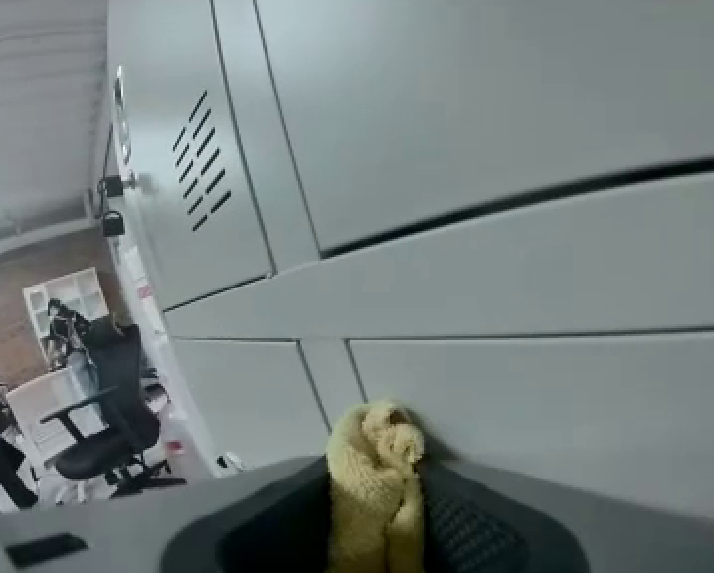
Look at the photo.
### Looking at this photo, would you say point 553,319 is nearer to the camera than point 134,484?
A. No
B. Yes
B

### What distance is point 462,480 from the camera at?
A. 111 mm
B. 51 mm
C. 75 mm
C

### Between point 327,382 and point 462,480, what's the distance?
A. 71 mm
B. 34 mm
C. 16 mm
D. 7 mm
A

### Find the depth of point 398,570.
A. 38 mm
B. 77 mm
B

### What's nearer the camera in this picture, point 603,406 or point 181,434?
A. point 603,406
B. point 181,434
A

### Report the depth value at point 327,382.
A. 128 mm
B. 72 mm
A

